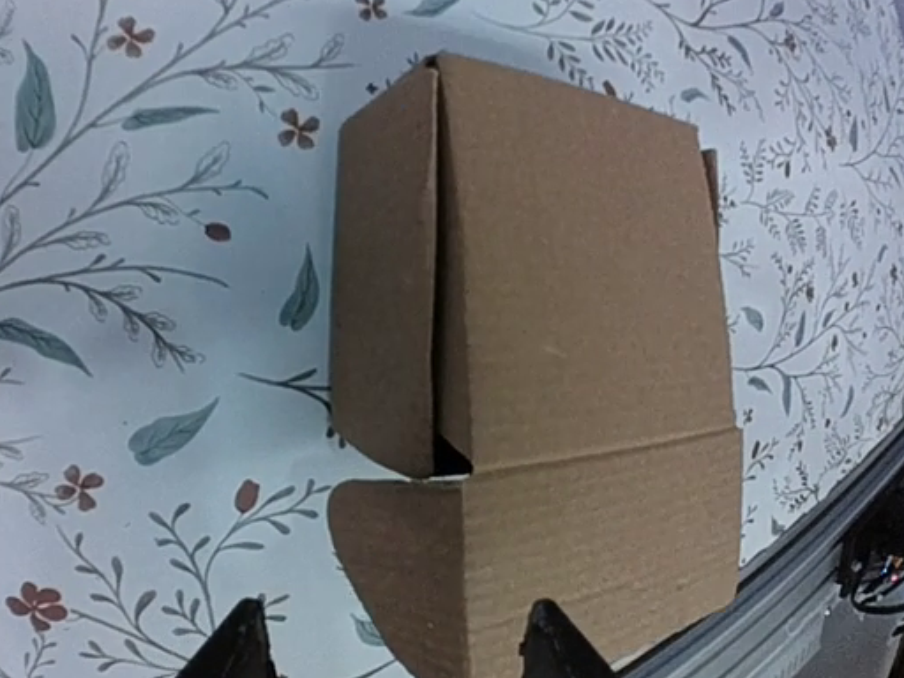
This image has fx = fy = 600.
Prompt: How close are the fingertips to the box at x=528, y=348, distance-wise? (in cm) Reply in plain English.
Response: The distance separating the box at x=528, y=348 from the fingertips is 6.9 cm.

Prompt: Looking through the wrist camera, do I go up or down to face the flowered table cover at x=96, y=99 head-on? Reply in plain English.
Response: To point right at the flowered table cover, the image-frame shift for the gripper is up.

Prompt: How far off is the flowered table cover from whoever took this picture? (in cm) Reply in plain English.
Response: Along the camera's viewing axis, the flowered table cover is 15.9 cm out.

Prompt: By how much, and which way, is the flowered table cover off to the side of the gripper? (in cm) Reply in plain English.
Response: Lining my fingers up with the flowered table cover takes a sideways move of 9.1 cm to the left.

